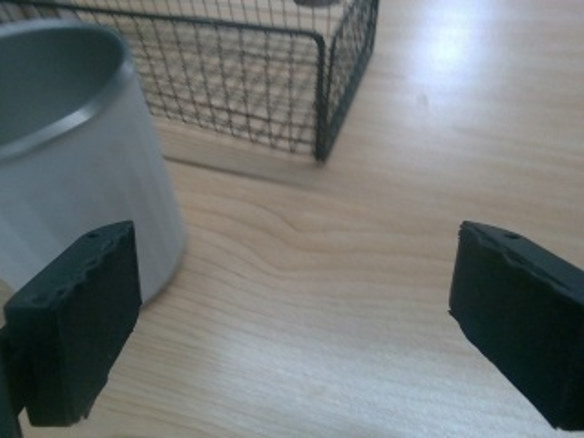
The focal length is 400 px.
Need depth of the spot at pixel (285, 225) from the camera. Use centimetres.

21.2

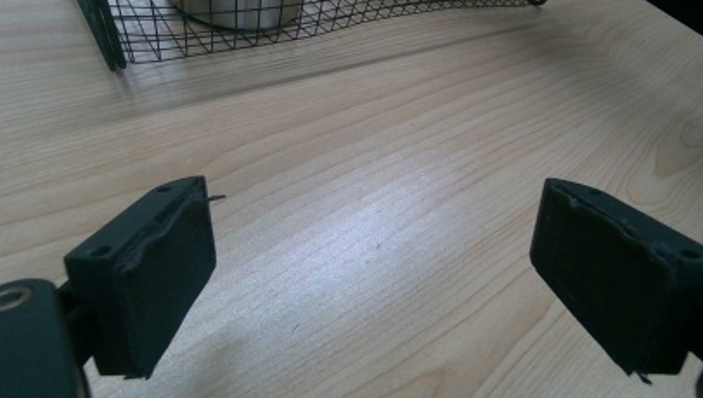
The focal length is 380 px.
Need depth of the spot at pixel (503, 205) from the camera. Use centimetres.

19.6

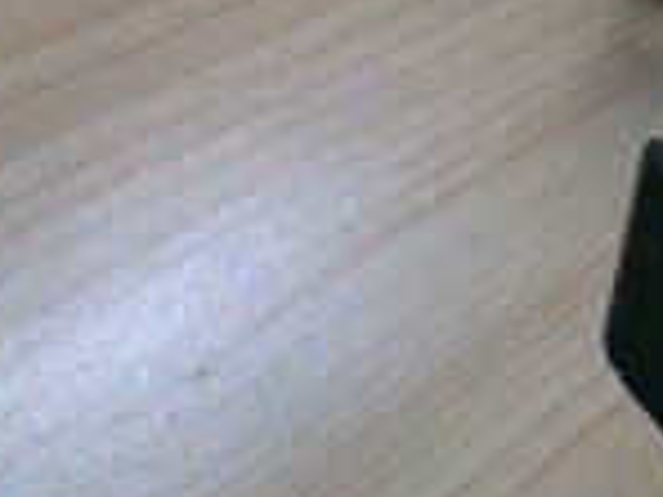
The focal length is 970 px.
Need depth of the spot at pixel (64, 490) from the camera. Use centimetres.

14.5

